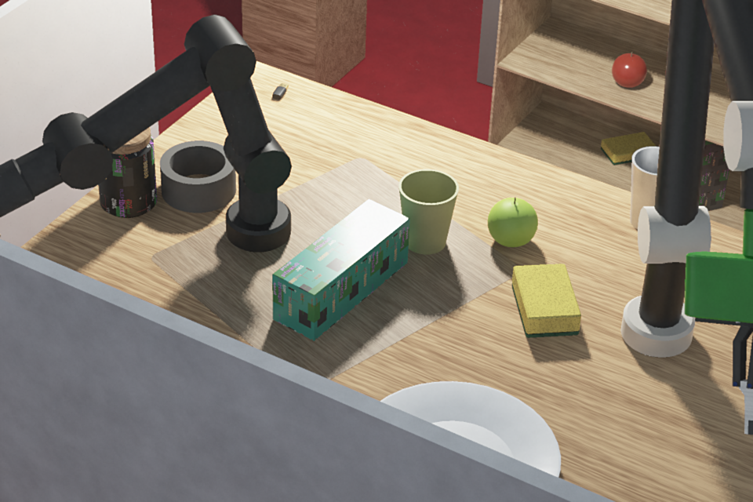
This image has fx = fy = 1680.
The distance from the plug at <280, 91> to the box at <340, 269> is 0.51 meters.
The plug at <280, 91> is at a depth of 2.49 meters.
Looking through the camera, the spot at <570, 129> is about 3.70 meters away.
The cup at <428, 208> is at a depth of 2.15 meters.
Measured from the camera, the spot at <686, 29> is 1.88 meters away.
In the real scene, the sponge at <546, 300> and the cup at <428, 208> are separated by 0.19 meters, point to point.
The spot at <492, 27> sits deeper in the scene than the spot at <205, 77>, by 1.72 meters.
